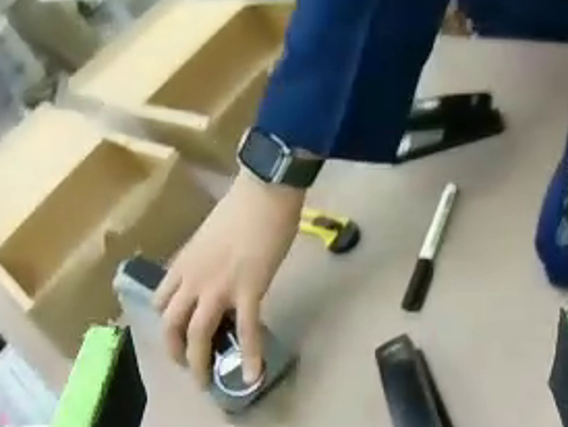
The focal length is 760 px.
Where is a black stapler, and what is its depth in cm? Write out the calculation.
Pixel: (463, 117)
Edge pixels: (437, 98), (452, 148)
Size in pixels = sqrt((452 - 437)^2 + (148 - 98)^2) = 52 px
Real size: about 5.1 cm
Depth = focal length * real size / size in pixels = 760 * 5.1 / 52 = 74.5 cm
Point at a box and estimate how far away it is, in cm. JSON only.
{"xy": [67, 197], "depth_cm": 94.4}
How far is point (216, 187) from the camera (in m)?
0.900
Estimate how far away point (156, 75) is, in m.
1.024
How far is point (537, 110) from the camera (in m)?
0.706
